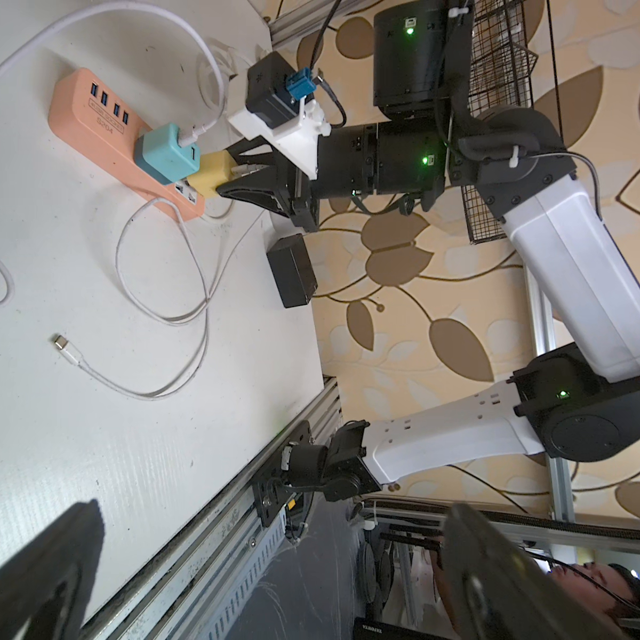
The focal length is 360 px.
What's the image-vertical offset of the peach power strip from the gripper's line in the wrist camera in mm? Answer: 91 mm up
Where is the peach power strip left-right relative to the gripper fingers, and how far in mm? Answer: 143 mm left
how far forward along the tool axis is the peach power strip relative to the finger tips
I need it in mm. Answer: 262 mm
